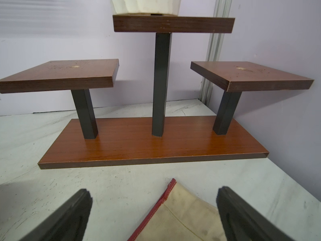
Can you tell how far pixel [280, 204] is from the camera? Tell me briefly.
Pixel [280, 204] appears at a camera distance of 23.3 cm.

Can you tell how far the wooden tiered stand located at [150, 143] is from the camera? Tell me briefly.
The wooden tiered stand located at [150, 143] appears at a camera distance of 30.5 cm.

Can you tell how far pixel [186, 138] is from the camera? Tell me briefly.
Pixel [186, 138] appears at a camera distance of 32.8 cm.

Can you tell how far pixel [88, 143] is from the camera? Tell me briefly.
Pixel [88, 143] appears at a camera distance of 29.5 cm.

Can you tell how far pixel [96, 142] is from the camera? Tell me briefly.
Pixel [96, 142] appears at a camera distance of 29.8 cm.

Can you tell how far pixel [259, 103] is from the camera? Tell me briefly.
Pixel [259, 103] appears at a camera distance of 34.4 cm.

